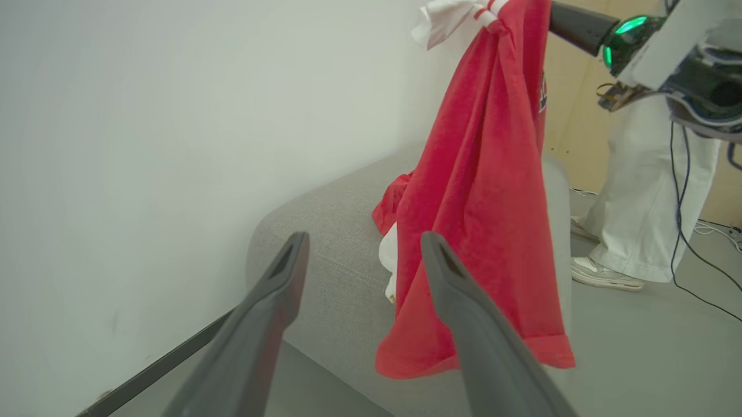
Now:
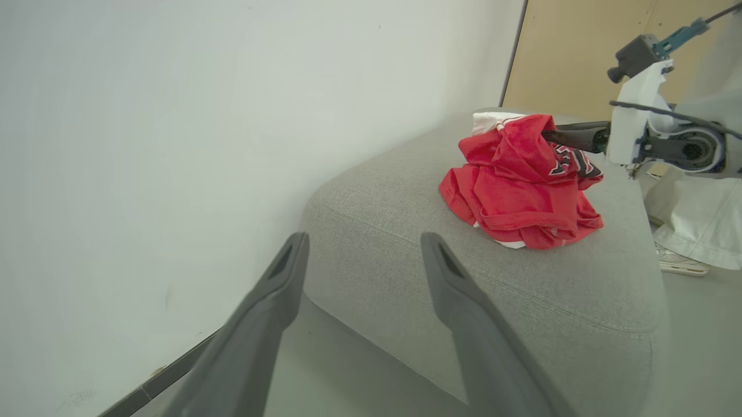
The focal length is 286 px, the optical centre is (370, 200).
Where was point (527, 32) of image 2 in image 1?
hidden
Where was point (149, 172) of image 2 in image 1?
[97, 203]
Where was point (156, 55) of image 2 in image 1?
[106, 98]
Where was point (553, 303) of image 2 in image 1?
hidden
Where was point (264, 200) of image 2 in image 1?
[215, 226]
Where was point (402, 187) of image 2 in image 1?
[342, 214]
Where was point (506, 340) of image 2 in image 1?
on the gripper
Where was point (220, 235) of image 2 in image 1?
[169, 260]
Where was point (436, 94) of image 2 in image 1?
[393, 123]
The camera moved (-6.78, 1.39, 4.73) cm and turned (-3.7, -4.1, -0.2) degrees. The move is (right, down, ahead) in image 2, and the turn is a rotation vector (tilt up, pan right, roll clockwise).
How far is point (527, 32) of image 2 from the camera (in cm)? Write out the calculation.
Same point in image 1: hidden, so can't triangulate
Depth by eye ~ 140.3 cm
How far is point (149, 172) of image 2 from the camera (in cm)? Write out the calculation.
Same point in image 1: (97, 203)
Lens distortion: too large to triangulate
Depth by eye ~ 38.5 cm
